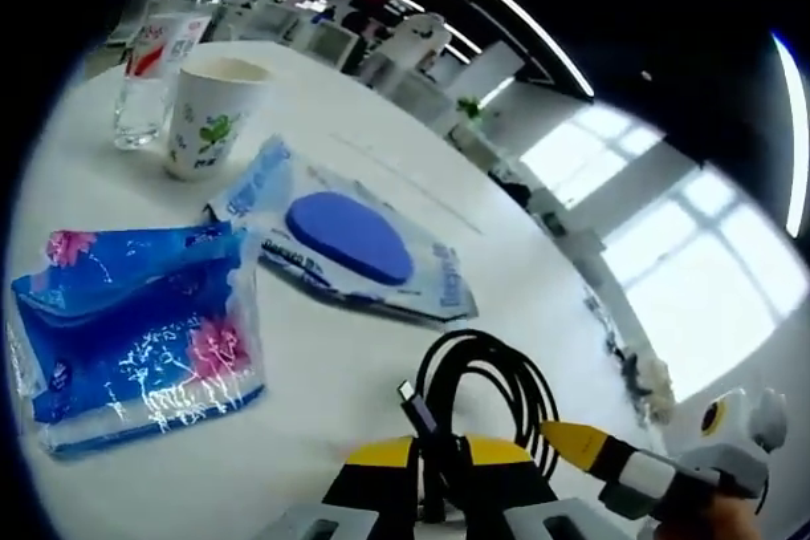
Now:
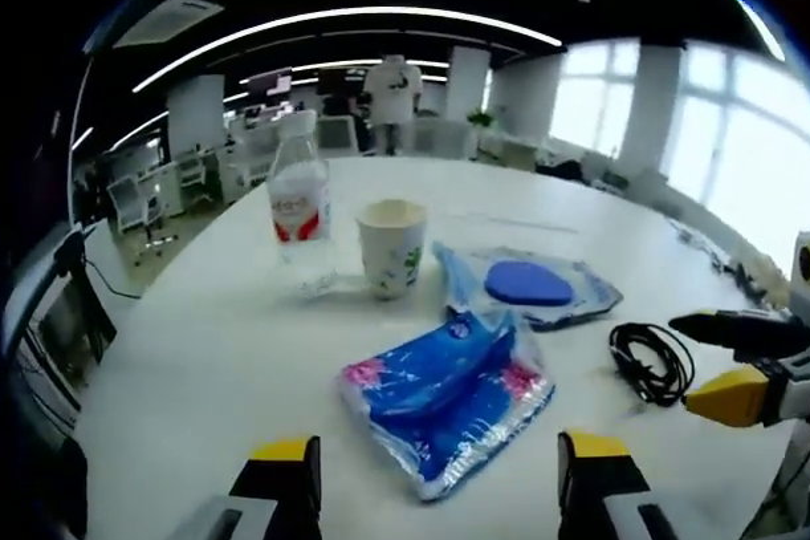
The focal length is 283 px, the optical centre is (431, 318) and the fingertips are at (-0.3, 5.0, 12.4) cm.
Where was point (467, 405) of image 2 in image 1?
[128, 345]
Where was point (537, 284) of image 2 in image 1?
[365, 241]
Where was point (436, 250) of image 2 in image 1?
[267, 144]
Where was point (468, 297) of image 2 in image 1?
[251, 211]
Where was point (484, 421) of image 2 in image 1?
[141, 381]
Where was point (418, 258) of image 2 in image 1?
[224, 134]
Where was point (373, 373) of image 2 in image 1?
[74, 249]
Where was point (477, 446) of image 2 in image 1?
[112, 412]
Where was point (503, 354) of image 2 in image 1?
[210, 296]
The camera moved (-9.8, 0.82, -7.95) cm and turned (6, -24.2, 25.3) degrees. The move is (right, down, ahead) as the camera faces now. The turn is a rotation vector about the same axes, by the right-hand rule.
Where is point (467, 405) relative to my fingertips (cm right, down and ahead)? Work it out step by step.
Same point in image 1: (128, 345)
Lens distortion: too large to triangulate
Estimated depth: about 18.4 cm
Right of the camera: about 2.4 cm
Down from the camera: about 5.9 cm
Offset = (right, down, depth) - fingertips = (2.4, 5.9, 18.4) - (-0.3, 5.0, 12.4) = (2.7, 0.9, 6.0) cm
Between the fingers? no
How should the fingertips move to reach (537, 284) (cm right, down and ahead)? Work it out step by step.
Same point in image 1: (365, 241)
Lens distortion: too large to triangulate
Estimated depth: about 29.8 cm
Right of the camera: about 11.8 cm
Down from the camera: about -3.7 cm
Offset = (right, down, depth) - fingertips = (11.8, -3.7, 29.8) - (-0.3, 5.0, 12.4) = (12.1, -8.7, 17.4) cm
Between the fingers? no
